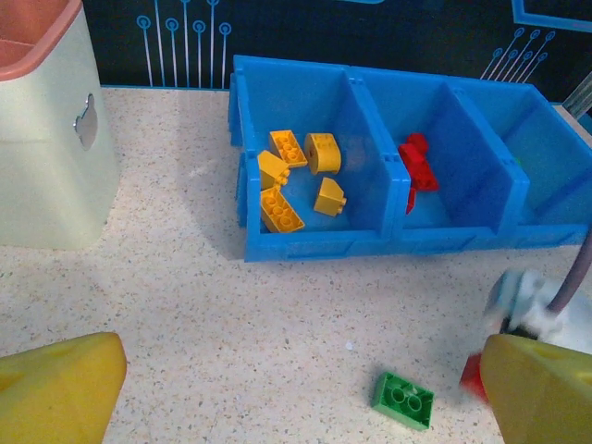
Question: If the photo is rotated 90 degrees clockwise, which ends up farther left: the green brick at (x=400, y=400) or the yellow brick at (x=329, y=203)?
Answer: the green brick

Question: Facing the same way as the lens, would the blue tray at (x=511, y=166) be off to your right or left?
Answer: right

